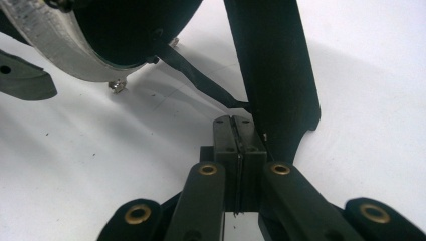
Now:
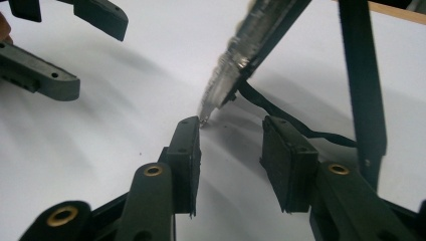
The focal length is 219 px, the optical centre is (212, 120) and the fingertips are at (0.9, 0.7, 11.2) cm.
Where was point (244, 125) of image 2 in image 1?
[172, 94]
